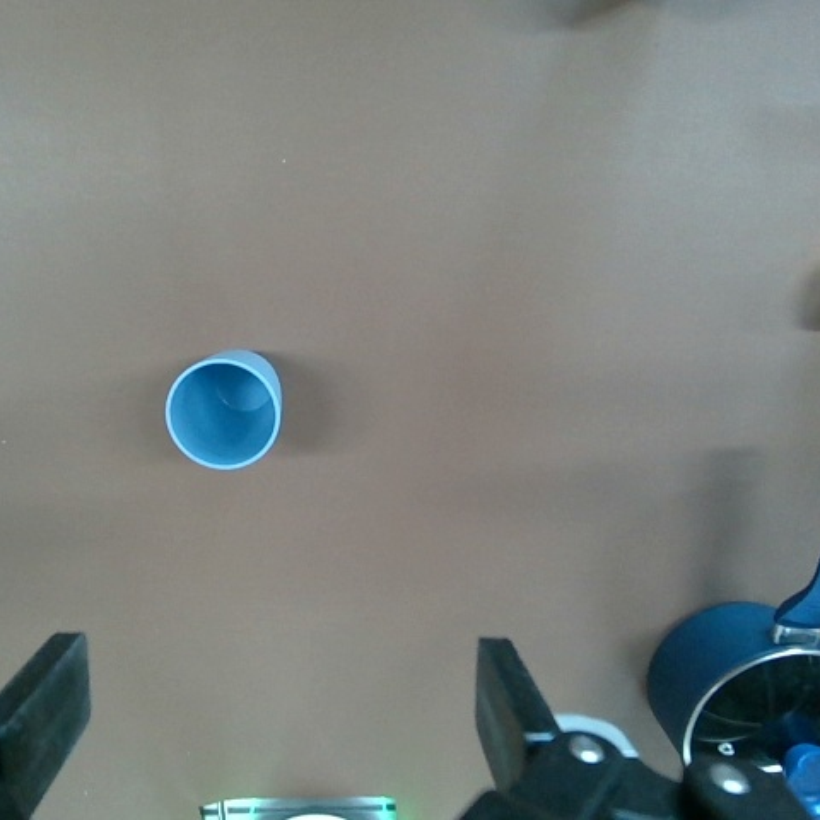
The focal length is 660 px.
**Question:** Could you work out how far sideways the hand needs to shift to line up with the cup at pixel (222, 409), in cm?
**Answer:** Left 7.5 cm.

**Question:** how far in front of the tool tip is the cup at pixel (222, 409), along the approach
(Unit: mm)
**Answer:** 384 mm.

